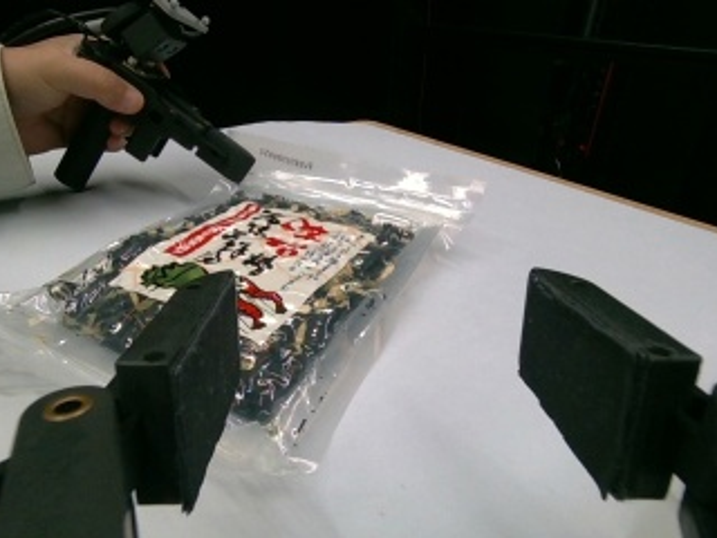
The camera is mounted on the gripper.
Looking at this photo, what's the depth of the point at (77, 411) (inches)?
Estimated at 2.4 in.
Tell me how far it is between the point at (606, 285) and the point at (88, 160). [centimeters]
My estimate is 37.4 cm.
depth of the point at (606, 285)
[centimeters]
Somewhere near 30.2 cm.
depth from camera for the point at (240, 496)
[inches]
The depth is 6.4 in.
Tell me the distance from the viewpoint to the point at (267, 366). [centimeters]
I'd estimate 20.2 cm.
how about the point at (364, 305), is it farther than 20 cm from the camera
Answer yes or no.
yes
